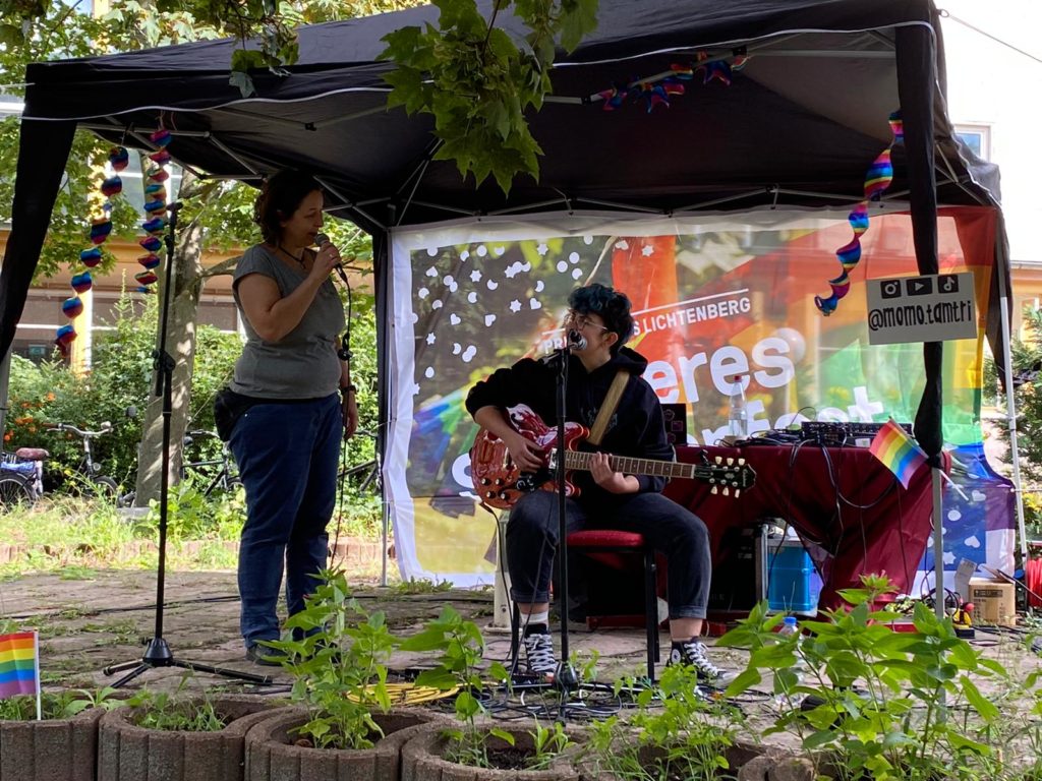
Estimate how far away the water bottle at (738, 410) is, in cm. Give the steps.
Edges: (738, 373), (738, 439)
True size: about 39.5 cm
Apparent size = 439 - 373 = 66 px
Focal length: about 1110 px
Distance = focal length * true size / apparent size = 1110 * 39.5 / 66 = 664.3 cm
